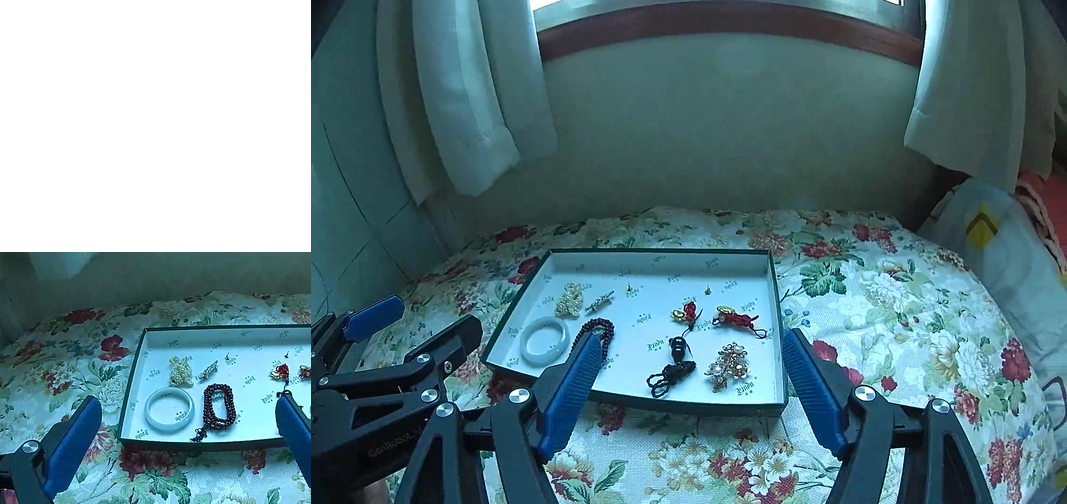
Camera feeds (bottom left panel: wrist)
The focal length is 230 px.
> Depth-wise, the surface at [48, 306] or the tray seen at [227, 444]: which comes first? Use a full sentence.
Between the tray seen at [227, 444] and the surface at [48, 306], the nearer to the camera turns out to be the tray seen at [227, 444].
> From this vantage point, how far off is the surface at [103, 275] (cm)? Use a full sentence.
From the lens, the surface at [103, 275] is about 56.4 cm away.
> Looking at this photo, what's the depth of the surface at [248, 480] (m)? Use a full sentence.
From where the picture was taken, the surface at [248, 480] is about 0.249 m away.
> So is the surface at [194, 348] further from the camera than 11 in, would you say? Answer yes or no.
Yes
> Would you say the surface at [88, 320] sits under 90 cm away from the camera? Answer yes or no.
Yes
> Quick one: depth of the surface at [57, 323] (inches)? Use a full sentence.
The camera is separated from the surface at [57, 323] by 22.6 in.
